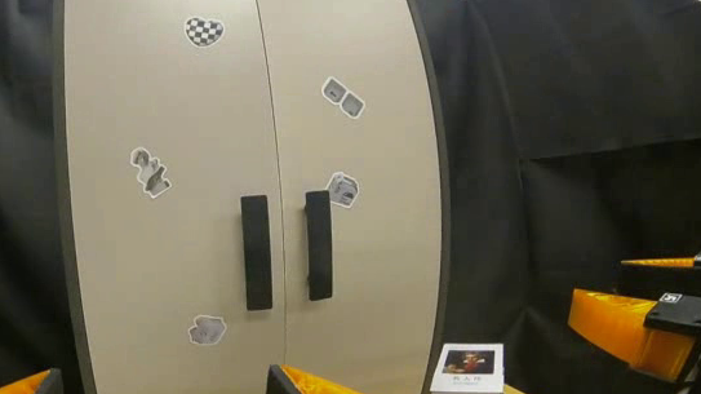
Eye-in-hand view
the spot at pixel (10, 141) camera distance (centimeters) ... 80.1
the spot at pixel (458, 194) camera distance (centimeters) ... 120.5
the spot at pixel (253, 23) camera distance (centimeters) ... 47.3
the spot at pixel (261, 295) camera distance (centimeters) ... 46.1
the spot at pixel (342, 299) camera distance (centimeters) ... 51.7
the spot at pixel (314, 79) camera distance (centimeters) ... 49.8
